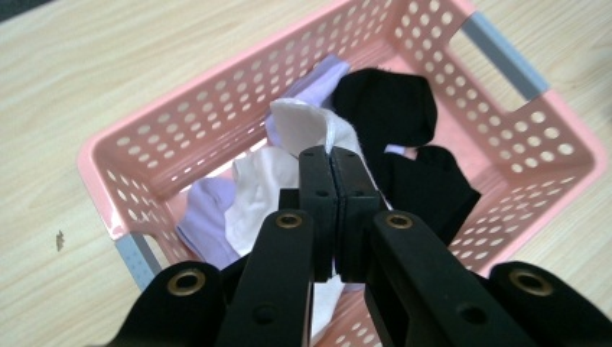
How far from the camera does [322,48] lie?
0.881ft

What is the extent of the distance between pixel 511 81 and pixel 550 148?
0.060 meters

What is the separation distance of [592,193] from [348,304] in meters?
0.263

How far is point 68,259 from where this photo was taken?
0.252 m

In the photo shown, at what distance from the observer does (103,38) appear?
0.304 meters

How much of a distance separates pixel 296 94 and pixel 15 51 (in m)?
0.270

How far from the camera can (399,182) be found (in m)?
0.258

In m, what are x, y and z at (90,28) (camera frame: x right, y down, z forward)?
(-0.212, -0.143, 0.306)

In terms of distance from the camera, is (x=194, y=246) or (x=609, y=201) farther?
(x=609, y=201)

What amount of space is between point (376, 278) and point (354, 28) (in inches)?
9.77

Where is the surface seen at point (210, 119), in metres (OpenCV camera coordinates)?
(-0.077, -0.044, 0.252)

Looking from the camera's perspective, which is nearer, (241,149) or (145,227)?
(145,227)

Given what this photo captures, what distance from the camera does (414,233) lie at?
7.2cm

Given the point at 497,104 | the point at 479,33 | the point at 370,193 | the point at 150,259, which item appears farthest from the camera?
the point at 497,104

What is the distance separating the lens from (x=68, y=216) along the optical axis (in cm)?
26.0

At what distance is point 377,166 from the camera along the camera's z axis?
0.859ft

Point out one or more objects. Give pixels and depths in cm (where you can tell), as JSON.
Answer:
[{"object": "pink basket", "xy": [145, 155], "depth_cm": 23.5}, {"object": "white garment", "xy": [303, 126]}]

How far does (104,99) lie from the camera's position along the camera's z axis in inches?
11.36
